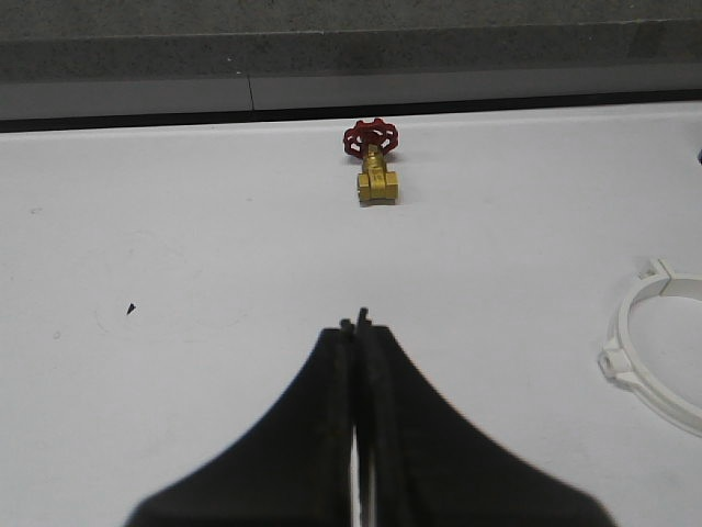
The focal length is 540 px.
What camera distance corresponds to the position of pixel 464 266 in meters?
0.431

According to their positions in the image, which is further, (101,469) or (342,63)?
(342,63)

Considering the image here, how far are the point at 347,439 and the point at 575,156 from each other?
1.642ft

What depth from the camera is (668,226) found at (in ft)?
1.501

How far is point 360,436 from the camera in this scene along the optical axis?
0.359 feet

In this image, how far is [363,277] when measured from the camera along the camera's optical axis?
42.4 cm

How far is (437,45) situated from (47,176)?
0.381 m

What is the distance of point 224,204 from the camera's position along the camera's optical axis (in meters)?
0.478

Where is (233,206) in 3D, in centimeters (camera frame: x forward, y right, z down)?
(47.6, -10.5, -2.8)

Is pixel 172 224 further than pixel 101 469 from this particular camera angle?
Yes

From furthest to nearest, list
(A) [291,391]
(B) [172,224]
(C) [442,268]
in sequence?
(B) [172,224]
(C) [442,268]
(A) [291,391]

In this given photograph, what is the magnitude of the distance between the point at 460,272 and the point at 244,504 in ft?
1.250

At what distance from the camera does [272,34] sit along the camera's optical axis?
48.4cm

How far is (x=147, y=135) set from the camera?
0.543 m

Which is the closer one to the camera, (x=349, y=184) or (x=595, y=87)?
(x=349, y=184)

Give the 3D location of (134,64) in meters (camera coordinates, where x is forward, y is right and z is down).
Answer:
(0.498, -0.200, -0.161)

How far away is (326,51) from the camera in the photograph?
1.642 ft

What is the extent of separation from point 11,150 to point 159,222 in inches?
7.50

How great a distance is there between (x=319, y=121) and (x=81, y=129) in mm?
242

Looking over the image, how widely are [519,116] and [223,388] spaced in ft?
1.313

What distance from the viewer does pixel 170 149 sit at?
1.733 feet

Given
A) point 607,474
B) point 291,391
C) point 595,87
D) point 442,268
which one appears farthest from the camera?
point 595,87

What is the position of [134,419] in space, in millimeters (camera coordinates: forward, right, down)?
(346, -139, 115)
